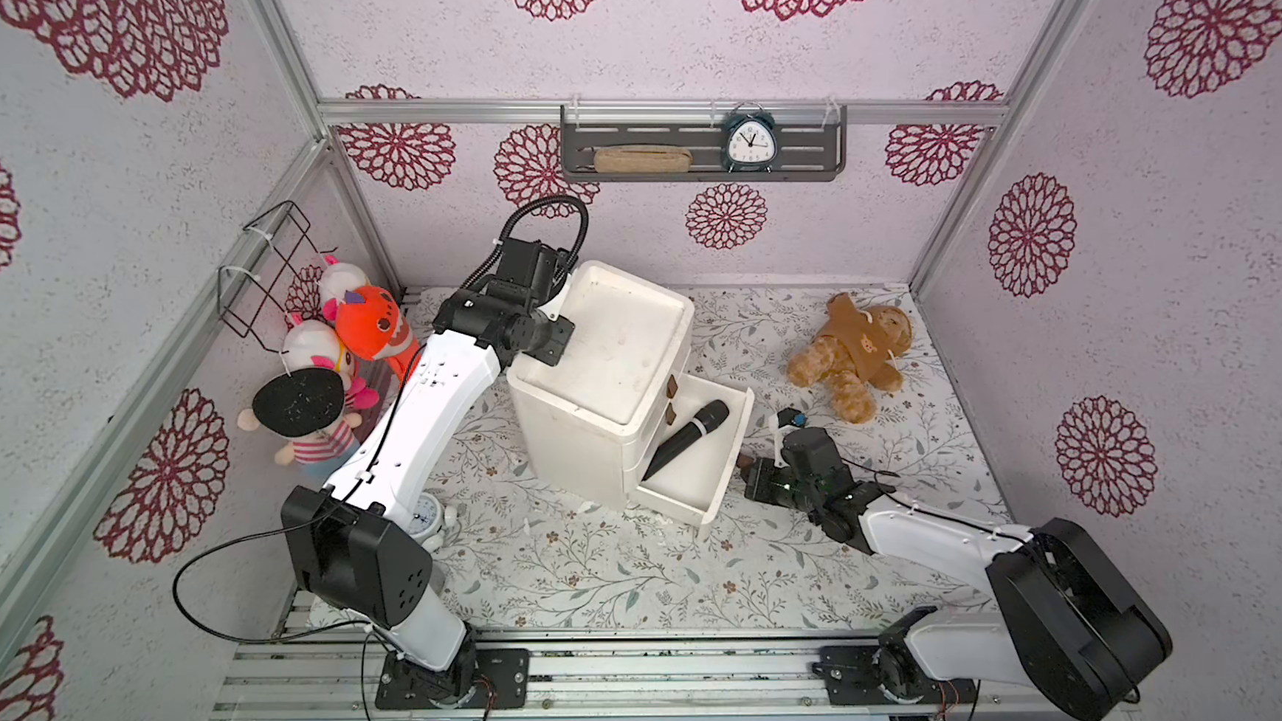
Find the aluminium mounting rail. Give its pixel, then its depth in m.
(251, 680), 0.766 m
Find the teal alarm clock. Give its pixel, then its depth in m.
(750, 140), 0.915 m
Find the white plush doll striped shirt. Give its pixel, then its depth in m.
(306, 343), 0.870 m
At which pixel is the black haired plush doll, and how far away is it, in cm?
(304, 406), 78.0 cm
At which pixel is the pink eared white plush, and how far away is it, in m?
(337, 278), 0.967 m
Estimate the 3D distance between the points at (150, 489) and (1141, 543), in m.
1.254
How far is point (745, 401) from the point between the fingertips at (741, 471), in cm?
12.3
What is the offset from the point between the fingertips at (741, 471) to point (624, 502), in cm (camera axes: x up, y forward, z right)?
-5.2, -0.3, -19.6
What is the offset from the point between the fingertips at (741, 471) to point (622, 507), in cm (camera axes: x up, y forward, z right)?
-5.9, -0.3, -19.8
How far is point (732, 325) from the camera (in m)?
1.183
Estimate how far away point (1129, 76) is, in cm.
75.0
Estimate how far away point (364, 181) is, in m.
1.065
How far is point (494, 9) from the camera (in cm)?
83.7
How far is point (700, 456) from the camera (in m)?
0.980
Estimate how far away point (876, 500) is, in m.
0.647
